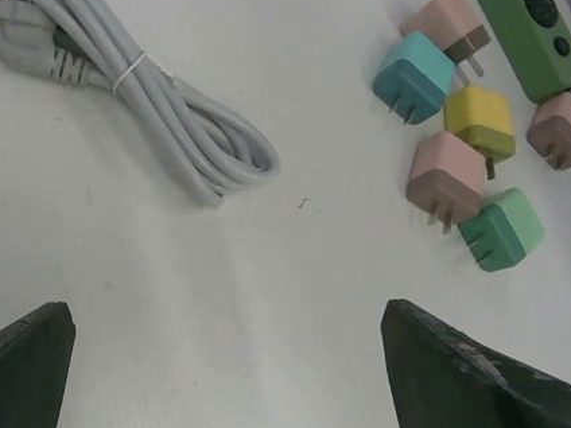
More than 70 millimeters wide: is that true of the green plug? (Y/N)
N
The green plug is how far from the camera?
roughly 369 millimeters
